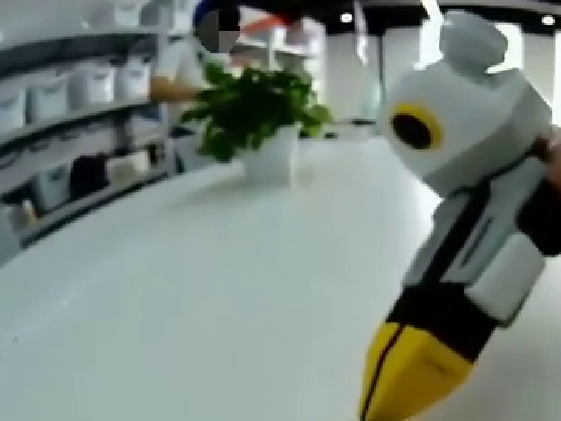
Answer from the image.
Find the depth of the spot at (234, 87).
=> approx. 73.0 centimeters
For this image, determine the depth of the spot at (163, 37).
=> approx. 211.0 centimeters
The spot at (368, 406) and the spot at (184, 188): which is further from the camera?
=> the spot at (184, 188)
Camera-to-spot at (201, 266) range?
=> approx. 37.9 centimeters
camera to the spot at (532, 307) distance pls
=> approx. 19.6 centimeters
